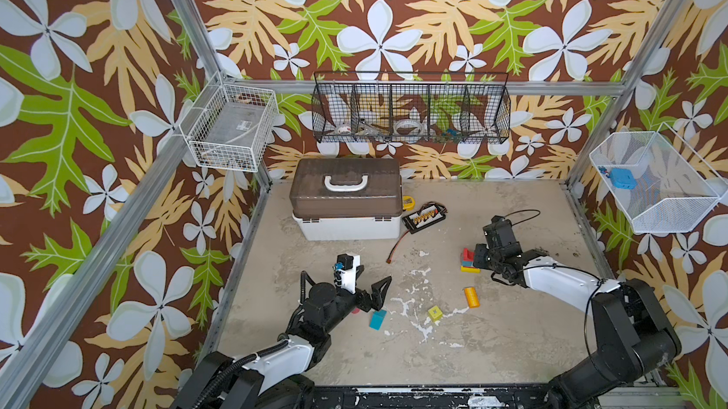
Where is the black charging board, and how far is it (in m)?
(431, 213), 1.110 m
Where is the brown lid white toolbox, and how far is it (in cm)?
(349, 200), 89.1 cm
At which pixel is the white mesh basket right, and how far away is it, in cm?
(674, 189), 78.6 cm
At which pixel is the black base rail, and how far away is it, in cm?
(486, 404), 76.4 cm
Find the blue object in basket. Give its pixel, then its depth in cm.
(623, 178), 87.6 cm
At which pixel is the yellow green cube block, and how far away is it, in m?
(435, 312), 0.876 m
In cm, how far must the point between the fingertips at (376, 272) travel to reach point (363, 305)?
10.7
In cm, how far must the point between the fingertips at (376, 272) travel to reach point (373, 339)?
19.0
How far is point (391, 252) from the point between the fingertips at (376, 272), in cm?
19.0
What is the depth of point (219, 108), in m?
0.904
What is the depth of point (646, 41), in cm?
85.4
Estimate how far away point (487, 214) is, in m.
1.125
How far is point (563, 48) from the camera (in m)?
0.877
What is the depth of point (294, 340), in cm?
63.3
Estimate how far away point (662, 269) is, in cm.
82.6
